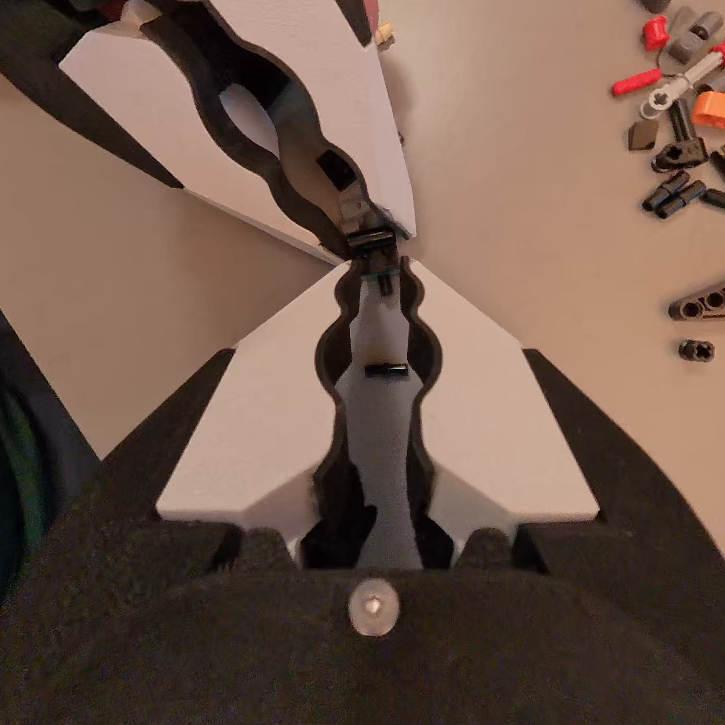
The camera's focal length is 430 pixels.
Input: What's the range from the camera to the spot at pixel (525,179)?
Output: 15.2 cm or so.
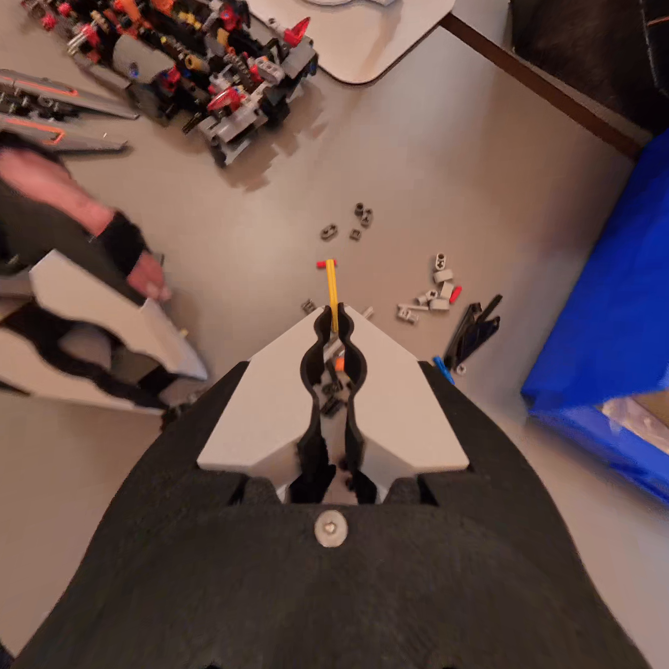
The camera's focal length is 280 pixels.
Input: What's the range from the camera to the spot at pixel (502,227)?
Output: 23.9 cm or so.
